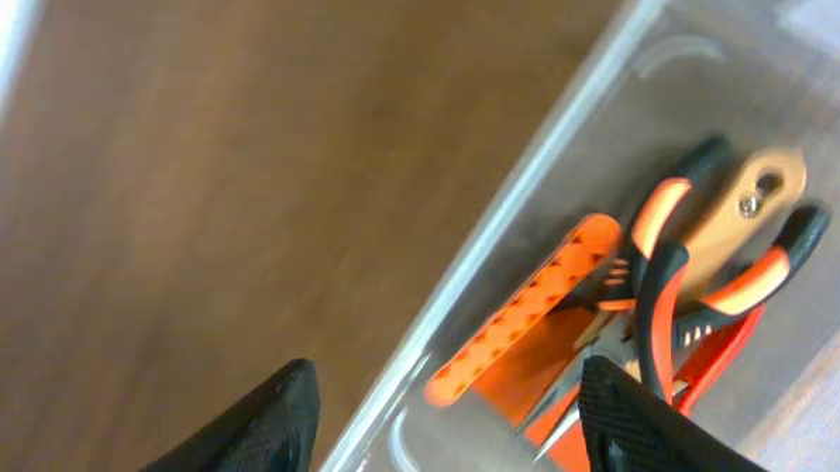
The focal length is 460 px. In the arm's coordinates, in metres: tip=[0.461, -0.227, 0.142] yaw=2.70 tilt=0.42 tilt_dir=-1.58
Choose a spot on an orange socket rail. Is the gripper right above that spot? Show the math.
Orange socket rail: pixel (581, 254)
Going straight down, the gripper lands at: (501, 263)
Offset right in the picture ≈ 0.038 m
Offset up in the picture ≈ 0.010 m
Picture right, in the arm's axes = (cos(yaw), sin(yaw)) = (cos(2.70), sin(2.70)) = (-0.904, 0.427)
Picture up, in the arm's axes = (-sin(yaw), cos(yaw)) = (-0.427, -0.904)
Move = offset right × picture right + offset up × picture up = 0.038 × (-0.904, 0.427) + 0.010 × (-0.427, -0.904) = (-0.039, 0.007) m
Goal = tip + move = (0.461, -0.227) + (-0.039, 0.007) = (0.422, -0.220) m
Distance to move = √((-0.039)² + 0.007²) = 0.040 m
Lined up (within 0.02 m)? 0.040 ≥ 0.02, so no
